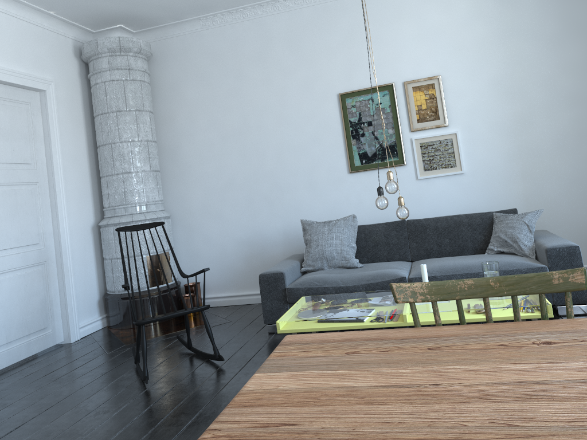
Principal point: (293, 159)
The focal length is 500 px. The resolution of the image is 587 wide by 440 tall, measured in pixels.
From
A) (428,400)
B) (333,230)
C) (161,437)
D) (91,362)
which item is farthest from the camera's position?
(333,230)

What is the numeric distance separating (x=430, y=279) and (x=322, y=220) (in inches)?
63.4

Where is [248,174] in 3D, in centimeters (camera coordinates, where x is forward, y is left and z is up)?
(534, 48, -15)

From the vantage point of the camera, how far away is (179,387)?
10.2 ft

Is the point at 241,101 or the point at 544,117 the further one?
the point at 241,101

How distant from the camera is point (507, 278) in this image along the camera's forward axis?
128 centimetres

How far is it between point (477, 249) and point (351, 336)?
11.1 feet

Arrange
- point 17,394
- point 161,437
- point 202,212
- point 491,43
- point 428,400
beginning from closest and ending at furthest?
point 428,400 < point 161,437 < point 17,394 < point 491,43 < point 202,212

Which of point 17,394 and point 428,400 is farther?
point 17,394

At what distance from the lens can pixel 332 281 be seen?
3.97m

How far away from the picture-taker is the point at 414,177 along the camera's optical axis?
4.90m

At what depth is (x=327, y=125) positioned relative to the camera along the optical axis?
16.9ft

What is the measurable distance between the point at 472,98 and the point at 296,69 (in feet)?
5.78

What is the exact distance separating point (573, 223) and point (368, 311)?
640 centimetres

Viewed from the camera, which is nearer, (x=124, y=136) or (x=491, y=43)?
(x=491, y=43)

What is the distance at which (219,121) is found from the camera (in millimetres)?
5449

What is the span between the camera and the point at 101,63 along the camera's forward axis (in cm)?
512

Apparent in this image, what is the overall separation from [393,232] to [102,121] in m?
3.08

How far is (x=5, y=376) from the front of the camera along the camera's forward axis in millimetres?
3815

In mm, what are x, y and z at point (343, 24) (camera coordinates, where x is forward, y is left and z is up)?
(5128, -504, 1372)

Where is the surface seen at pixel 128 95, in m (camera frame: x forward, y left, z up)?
(5.13, 1.67, 0.65)

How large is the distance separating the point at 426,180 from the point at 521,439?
429 cm

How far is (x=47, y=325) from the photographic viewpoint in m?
4.45
